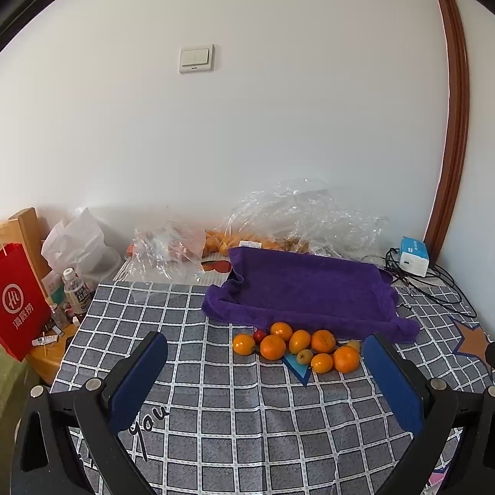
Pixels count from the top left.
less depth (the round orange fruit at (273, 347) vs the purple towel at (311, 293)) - The round orange fruit
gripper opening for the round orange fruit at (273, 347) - 4.0 cm
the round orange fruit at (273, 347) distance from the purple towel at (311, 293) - 17.9 cm
